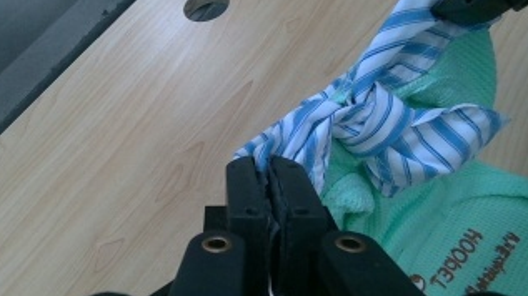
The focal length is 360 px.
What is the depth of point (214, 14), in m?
0.369
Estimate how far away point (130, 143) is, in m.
0.313
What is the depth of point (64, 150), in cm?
32.5
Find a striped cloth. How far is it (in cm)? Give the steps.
Location: (413, 145)
Opposite edges: (345, 75), (441, 174)
Apparent size = sqrt((441 - 345)**2 + (174 - 75)**2) = 138 px
Actual size ~ 4.4 cm
Distance from the camera = focal length * actual size / apparent size = 360 * 4.4 / 138 = 11.5 cm
